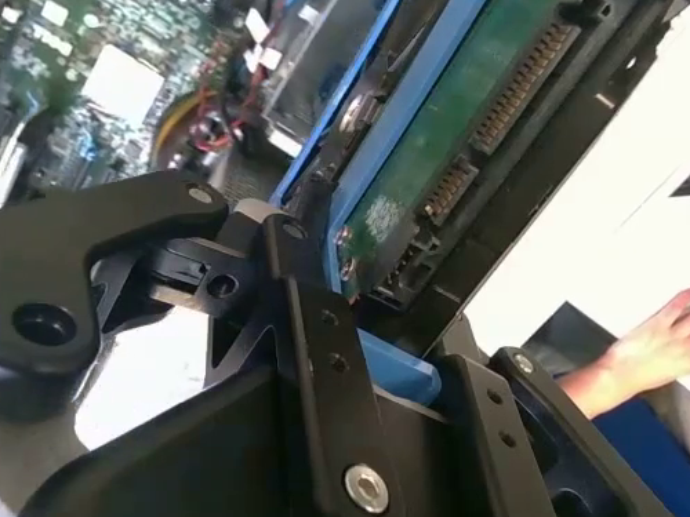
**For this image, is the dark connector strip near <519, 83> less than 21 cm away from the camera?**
yes

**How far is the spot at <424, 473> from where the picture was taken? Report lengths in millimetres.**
85

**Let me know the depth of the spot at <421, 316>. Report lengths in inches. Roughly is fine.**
4

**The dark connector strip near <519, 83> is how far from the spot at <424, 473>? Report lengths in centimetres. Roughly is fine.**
7

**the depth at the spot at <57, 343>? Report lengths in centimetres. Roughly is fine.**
7

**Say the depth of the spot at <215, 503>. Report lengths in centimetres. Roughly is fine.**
6

